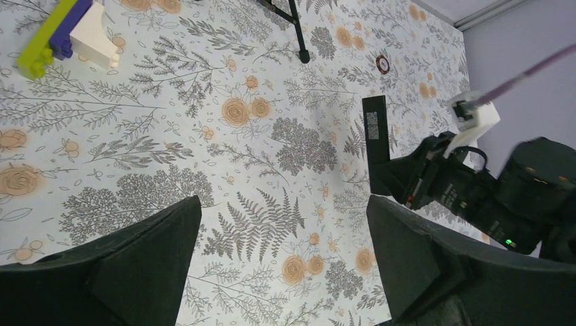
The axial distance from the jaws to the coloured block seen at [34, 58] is 16.1 cm.
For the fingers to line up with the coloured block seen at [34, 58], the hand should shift 22.9 cm left.
